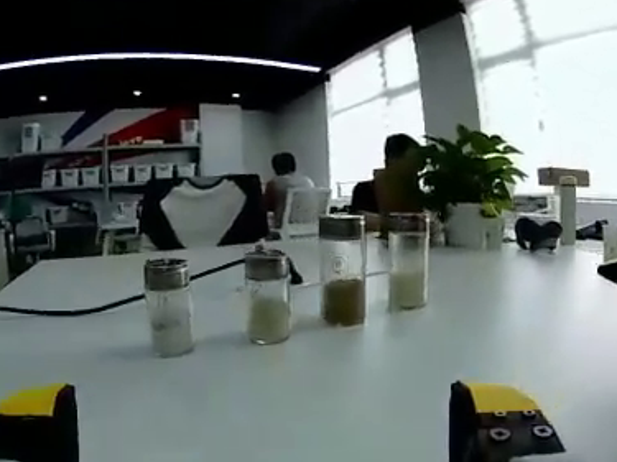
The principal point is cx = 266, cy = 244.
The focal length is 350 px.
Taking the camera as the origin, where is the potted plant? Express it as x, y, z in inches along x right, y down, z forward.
(22.8, -6.7, 33.7)
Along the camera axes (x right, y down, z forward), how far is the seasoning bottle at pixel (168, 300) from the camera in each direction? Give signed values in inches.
(-3.5, 2.3, 11.8)
